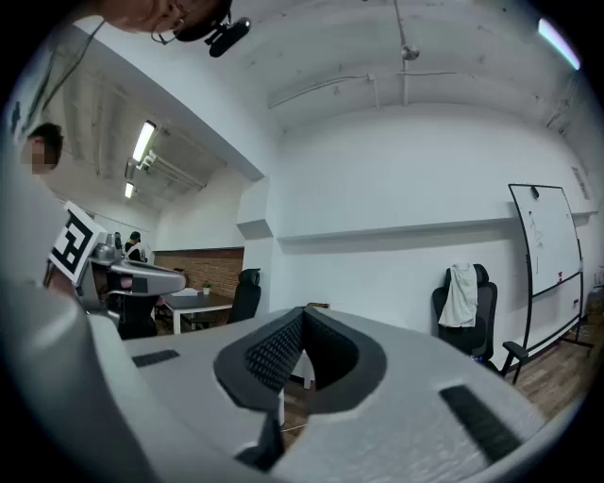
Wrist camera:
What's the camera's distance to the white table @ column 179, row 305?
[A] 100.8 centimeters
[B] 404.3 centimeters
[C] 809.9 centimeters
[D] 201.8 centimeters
[A]

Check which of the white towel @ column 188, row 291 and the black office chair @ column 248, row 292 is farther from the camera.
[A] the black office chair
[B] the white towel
[B]

